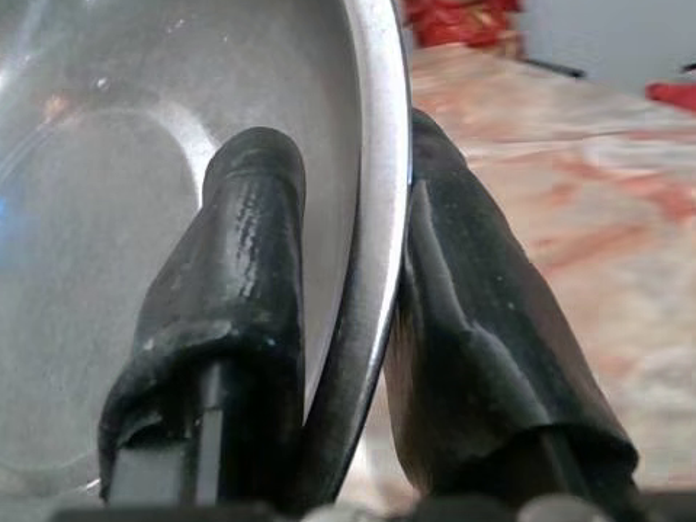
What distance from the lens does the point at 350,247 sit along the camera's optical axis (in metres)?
0.067

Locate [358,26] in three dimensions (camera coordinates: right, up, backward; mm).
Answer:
(1, 31, -77)

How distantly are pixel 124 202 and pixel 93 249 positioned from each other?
0.51 inches

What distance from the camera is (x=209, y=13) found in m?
0.131

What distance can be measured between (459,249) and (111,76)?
0.124 metres

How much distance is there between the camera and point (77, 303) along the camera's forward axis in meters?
0.129

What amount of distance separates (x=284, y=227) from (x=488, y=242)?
23mm

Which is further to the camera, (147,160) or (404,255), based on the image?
(147,160)

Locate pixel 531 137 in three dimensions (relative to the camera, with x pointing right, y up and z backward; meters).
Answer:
(0.169, 0.115, -0.543)

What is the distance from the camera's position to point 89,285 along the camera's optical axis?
130 millimetres

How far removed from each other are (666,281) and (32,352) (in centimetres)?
29.8

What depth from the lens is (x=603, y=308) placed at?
299mm

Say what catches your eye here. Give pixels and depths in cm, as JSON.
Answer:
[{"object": "plate", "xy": [132, 197], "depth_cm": 13.2}]

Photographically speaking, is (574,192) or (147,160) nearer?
(147,160)

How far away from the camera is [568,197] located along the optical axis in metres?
0.414

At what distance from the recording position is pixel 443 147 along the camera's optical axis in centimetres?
7.8

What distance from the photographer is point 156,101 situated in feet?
0.456

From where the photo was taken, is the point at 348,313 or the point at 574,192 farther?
the point at 574,192
